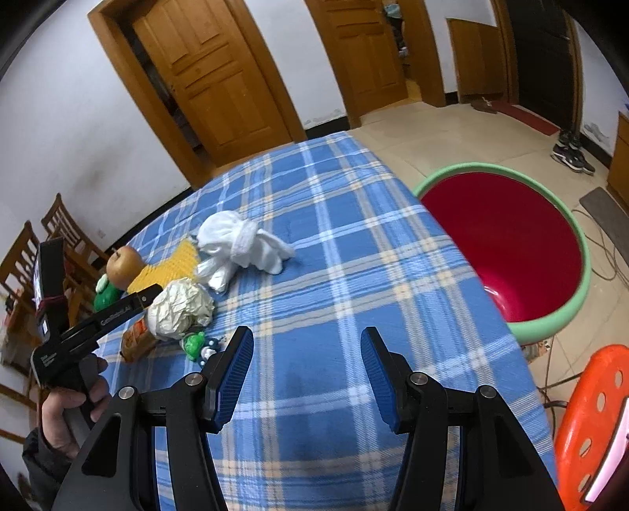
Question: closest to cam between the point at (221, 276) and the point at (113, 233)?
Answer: point at (221, 276)

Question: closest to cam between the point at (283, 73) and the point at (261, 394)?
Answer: point at (261, 394)

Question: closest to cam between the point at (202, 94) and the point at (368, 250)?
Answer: point at (368, 250)

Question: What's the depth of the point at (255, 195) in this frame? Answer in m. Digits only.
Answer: 0.333

